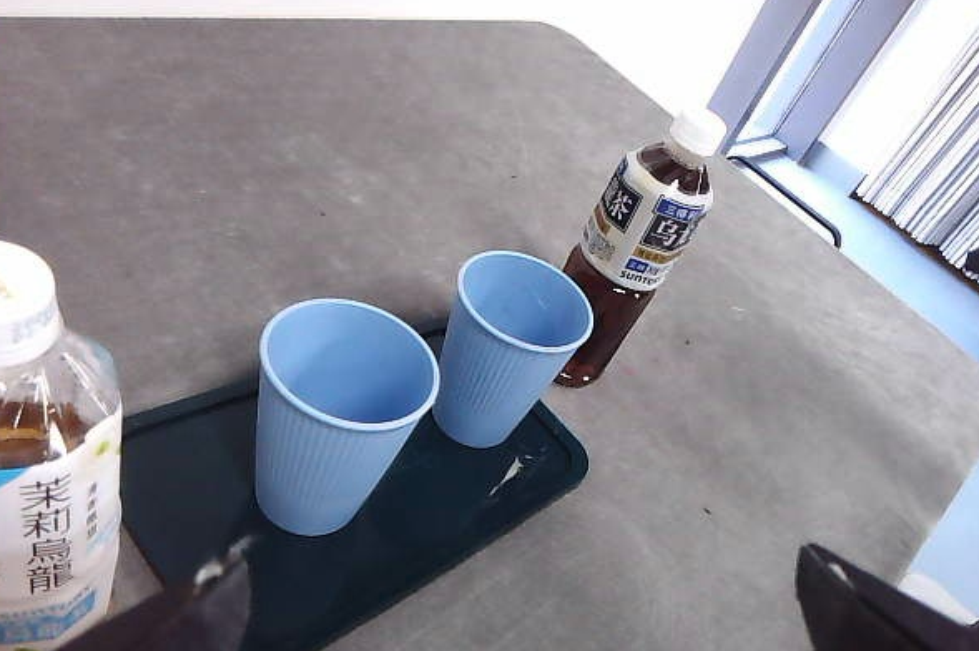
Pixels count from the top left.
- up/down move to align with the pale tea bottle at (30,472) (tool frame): down by 0.020 meters
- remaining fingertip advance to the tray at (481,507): 0.302 meters
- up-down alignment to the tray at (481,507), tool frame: down by 0.158 meters
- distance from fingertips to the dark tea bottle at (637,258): 0.387 meters
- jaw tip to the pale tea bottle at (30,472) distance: 0.154 meters
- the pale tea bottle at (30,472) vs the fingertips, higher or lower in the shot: higher
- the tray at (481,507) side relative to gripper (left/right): left
